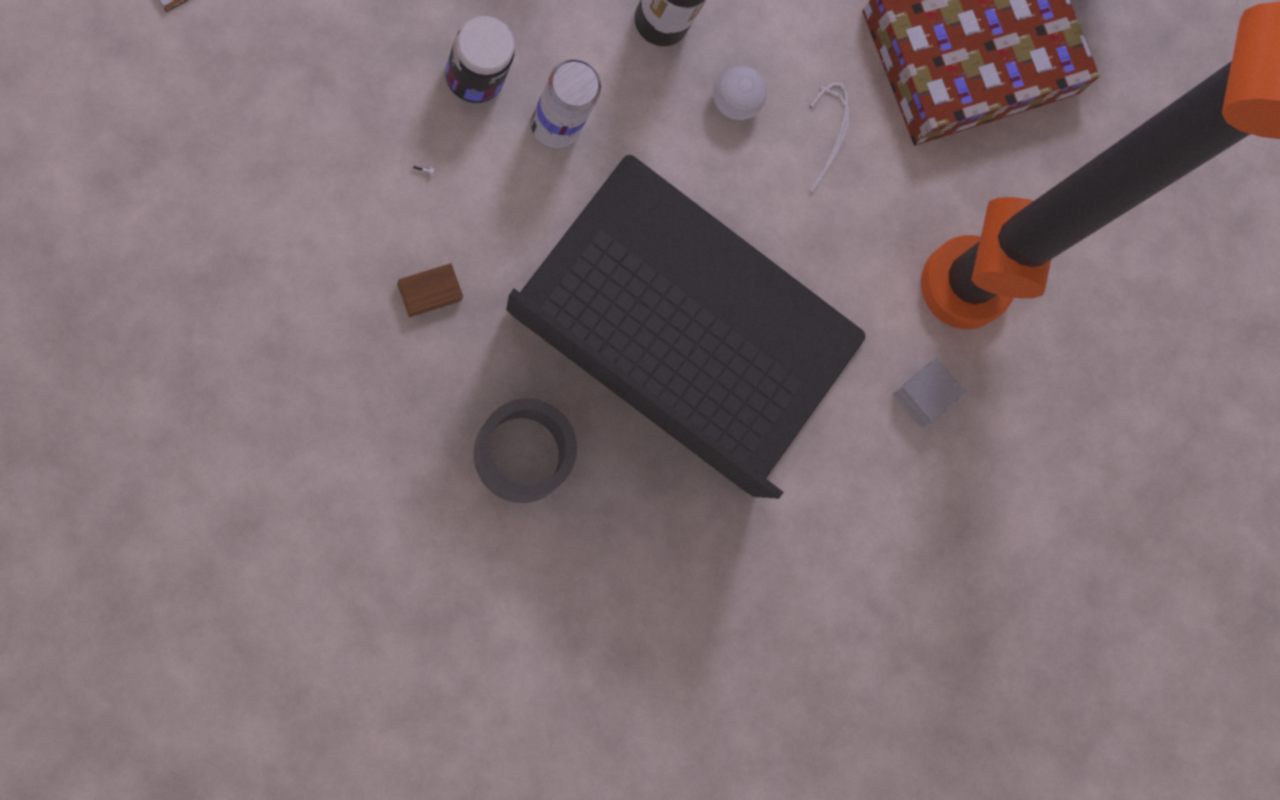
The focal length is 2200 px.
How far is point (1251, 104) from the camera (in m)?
1.65
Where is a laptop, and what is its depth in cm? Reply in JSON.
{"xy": [688, 324], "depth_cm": 227.1}
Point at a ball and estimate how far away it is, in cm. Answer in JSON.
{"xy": [740, 92], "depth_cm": 228.4}
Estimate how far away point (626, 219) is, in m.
2.28
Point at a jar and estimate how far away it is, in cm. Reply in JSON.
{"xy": [480, 59], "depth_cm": 218.7}
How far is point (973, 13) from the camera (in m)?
2.35
